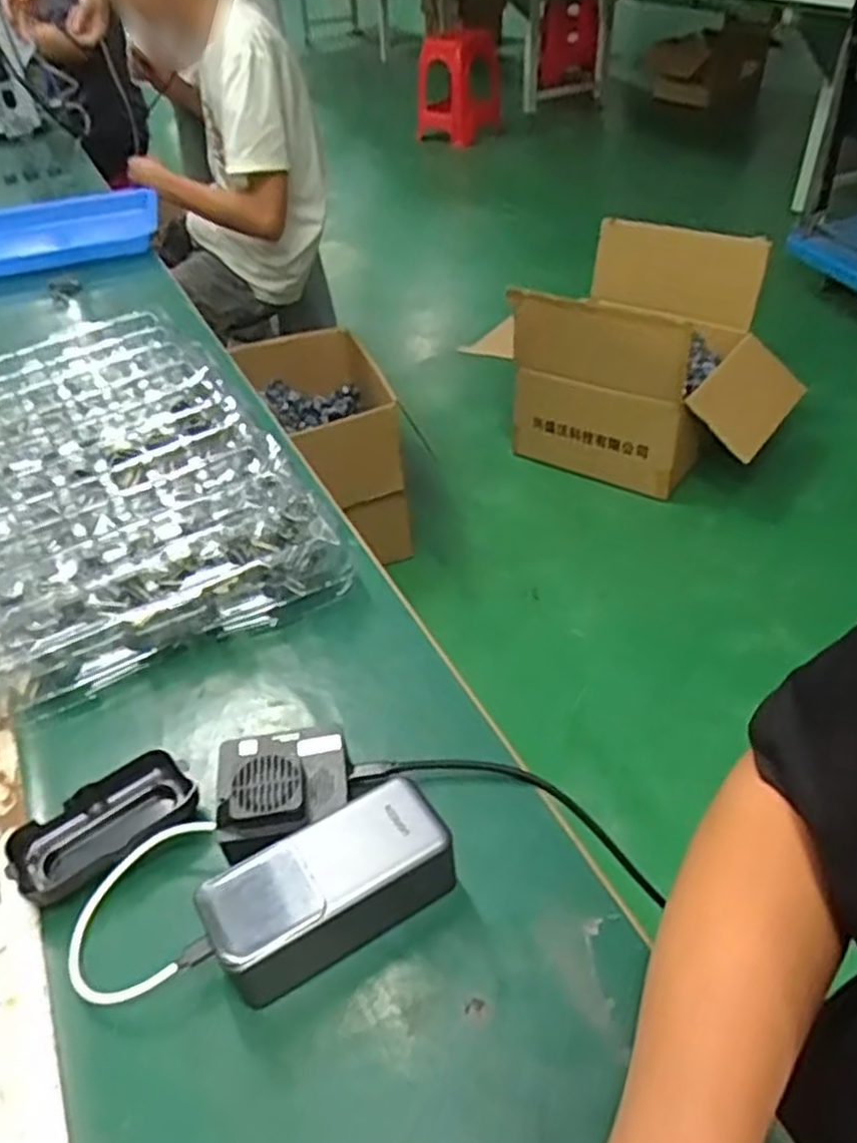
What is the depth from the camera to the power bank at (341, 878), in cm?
42.3
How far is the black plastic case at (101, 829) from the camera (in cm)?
48.2
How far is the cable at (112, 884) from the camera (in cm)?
43.8
